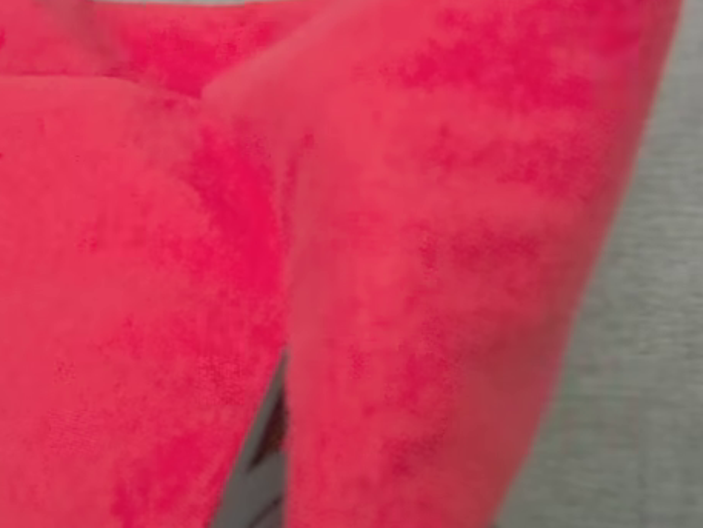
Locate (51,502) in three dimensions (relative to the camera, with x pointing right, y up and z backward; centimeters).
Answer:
(-6.7, -5.3, -16.2)

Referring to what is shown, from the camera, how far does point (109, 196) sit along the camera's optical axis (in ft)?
0.557

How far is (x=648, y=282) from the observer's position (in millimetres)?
171

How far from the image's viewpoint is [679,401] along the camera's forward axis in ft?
0.539

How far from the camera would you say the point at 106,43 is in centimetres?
19.5

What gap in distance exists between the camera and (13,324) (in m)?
0.172

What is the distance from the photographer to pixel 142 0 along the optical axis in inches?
8.22

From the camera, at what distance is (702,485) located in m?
0.160

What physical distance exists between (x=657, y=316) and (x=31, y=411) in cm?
14.4

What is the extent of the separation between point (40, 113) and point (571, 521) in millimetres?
153

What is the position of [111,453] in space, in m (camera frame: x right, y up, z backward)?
(-0.053, -0.041, -0.161)

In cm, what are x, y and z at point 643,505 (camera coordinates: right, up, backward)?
(6.4, -5.3, -16.1)

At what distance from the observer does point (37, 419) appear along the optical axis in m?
0.167

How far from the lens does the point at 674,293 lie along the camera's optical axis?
17.0cm
